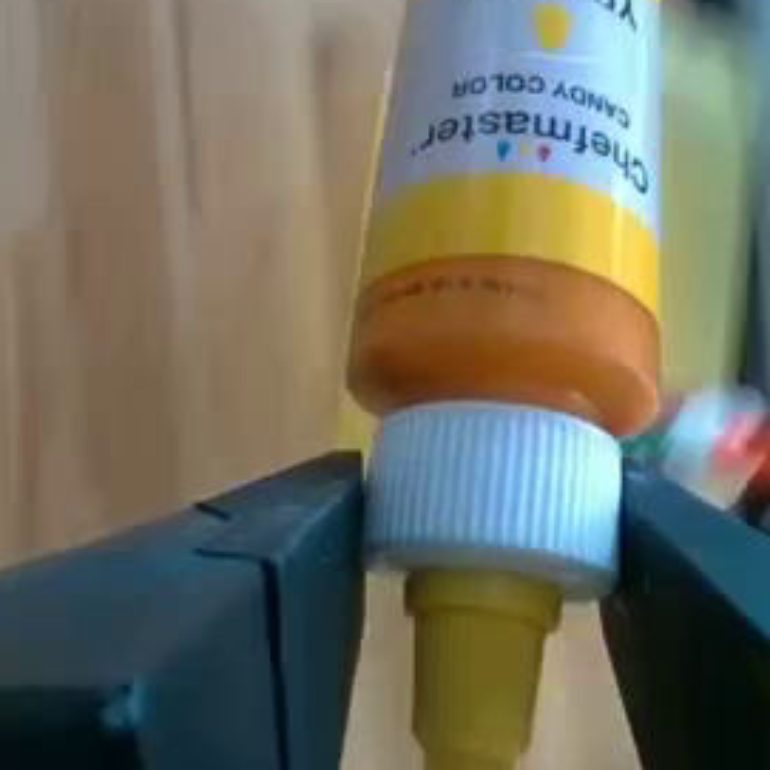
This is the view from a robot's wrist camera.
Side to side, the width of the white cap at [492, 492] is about 0.015 m.
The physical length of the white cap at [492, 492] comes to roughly 0.025 m.
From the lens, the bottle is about 0.090 m away.
